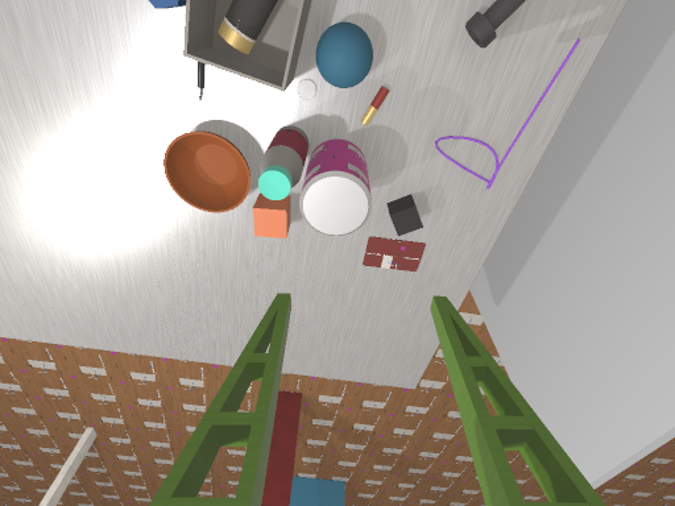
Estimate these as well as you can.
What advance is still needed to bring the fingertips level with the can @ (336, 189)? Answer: ~21.5 centimetres.
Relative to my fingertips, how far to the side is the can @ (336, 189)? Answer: Left: 1.1 centimetres.
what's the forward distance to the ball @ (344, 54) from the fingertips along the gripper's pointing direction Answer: ~26.8 centimetres.
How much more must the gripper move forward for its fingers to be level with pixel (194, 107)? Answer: ~32.7 centimetres.
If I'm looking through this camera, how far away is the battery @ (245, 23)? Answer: ~31.6 centimetres.
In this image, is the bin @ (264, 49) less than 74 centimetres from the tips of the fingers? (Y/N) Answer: Y.
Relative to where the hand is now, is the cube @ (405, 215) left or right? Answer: Right.
